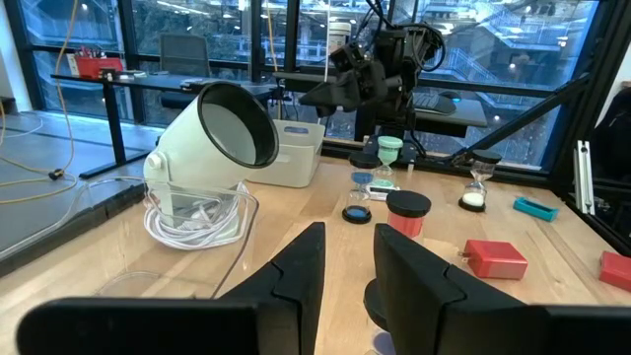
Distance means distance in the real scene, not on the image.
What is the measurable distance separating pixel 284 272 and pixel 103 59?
2.92 m

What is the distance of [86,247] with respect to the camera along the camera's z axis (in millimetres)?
377

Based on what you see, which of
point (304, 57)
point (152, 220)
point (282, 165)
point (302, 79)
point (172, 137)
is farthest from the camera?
point (304, 57)

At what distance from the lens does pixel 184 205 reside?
392mm

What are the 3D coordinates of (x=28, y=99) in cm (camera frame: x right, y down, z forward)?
(-339.7, -95.5, 369.9)

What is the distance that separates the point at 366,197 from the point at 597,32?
522 mm

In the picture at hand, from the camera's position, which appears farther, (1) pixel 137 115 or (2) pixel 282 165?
(1) pixel 137 115

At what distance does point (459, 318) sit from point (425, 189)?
0.61 metres

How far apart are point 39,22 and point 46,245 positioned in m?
4.59

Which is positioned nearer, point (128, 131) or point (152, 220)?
point (152, 220)

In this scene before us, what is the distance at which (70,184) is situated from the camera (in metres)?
2.52

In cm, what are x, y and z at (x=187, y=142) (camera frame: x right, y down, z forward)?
(-13.8, -4.0, 33.7)

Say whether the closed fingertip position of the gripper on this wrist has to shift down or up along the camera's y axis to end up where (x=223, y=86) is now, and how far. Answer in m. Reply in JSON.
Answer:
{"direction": "up", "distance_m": 0.129}

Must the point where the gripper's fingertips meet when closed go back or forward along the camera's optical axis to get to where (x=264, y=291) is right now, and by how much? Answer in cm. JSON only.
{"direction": "back", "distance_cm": 4.9}

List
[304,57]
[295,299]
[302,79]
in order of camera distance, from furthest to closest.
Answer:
[304,57] → [302,79] → [295,299]

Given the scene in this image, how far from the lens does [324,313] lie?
314 millimetres

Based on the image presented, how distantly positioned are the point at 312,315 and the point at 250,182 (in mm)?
540

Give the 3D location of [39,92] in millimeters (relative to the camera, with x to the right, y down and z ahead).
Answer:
(-3292, -1046, 3734)

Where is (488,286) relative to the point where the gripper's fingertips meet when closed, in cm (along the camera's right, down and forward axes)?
(2.4, 0.2, -4.6)

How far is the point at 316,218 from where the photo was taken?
1.611ft

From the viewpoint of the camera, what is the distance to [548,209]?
0.56m

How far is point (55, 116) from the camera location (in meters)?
3.71

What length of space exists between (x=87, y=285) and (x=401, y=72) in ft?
1.92

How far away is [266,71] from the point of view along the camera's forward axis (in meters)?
3.48

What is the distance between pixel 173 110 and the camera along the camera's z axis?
3419 millimetres

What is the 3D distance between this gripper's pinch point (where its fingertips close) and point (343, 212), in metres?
0.40

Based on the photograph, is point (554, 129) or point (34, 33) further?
point (34, 33)
